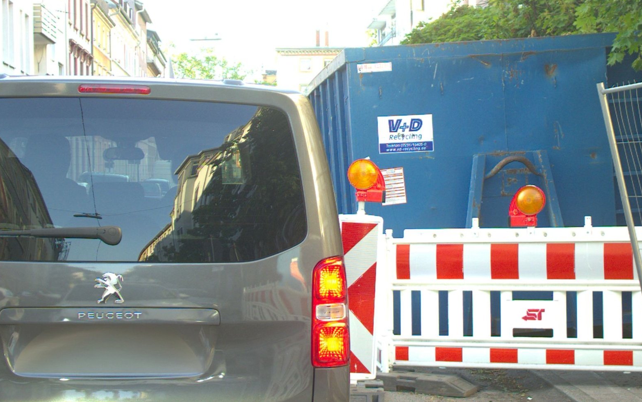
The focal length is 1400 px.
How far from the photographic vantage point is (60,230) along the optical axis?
504 centimetres

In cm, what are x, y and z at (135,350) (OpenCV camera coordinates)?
(-66, 53, 502)

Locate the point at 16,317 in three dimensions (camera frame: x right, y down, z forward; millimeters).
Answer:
(-1073, 407, 4951)

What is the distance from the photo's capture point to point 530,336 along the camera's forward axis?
37.1ft

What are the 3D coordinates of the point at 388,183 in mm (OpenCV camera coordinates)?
(543, -140, 11311)

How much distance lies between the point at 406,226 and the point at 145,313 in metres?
6.49

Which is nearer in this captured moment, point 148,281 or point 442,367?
point 148,281

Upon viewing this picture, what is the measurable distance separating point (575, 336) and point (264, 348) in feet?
24.1

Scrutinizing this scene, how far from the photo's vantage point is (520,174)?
37.3 feet

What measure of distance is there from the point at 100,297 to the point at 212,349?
445 millimetres

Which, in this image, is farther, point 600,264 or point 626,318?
point 626,318

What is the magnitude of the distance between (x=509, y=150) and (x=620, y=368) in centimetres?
242

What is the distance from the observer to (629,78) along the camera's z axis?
1161cm

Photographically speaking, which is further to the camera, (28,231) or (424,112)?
(424,112)

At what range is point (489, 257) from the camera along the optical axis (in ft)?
32.5

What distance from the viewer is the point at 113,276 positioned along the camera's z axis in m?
5.01

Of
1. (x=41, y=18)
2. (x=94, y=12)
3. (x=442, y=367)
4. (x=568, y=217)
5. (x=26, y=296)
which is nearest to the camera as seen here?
(x=26, y=296)

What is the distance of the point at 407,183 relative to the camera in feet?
37.2

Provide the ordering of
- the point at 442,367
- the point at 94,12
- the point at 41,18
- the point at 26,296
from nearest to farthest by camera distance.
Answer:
the point at 26,296 < the point at 442,367 < the point at 41,18 < the point at 94,12

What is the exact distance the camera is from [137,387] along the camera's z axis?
16.4 feet

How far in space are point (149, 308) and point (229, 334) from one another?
0.30m

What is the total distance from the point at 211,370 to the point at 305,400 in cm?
36

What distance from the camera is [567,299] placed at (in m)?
11.5
